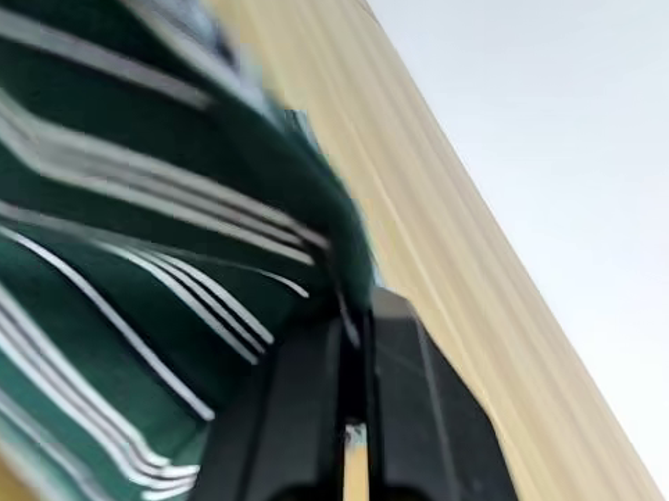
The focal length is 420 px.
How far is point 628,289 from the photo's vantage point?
0.559 metres

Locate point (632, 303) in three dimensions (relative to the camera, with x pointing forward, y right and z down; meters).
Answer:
(0.556, 0.380, 0.068)

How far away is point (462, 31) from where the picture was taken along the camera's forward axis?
675mm

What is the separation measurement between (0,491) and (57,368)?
0.036m

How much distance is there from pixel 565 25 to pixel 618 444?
549mm

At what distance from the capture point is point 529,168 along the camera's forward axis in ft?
2.052

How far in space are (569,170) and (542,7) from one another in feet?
0.751

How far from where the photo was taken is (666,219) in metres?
0.535

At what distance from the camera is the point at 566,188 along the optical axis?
0.599 metres

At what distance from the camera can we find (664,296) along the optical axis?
1.760 ft

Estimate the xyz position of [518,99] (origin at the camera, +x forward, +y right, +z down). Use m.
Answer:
(0.631, 0.263, -0.217)

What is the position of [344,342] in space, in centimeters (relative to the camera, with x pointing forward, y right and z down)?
(7.2, 0.2, 1.6)

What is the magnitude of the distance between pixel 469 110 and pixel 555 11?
15.8 cm

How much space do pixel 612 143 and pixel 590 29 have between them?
0.502 feet

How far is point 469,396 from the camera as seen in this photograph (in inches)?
2.52

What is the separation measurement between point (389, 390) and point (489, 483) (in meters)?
0.017

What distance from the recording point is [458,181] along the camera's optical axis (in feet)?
2.112

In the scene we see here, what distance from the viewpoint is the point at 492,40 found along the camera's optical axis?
2.133 ft
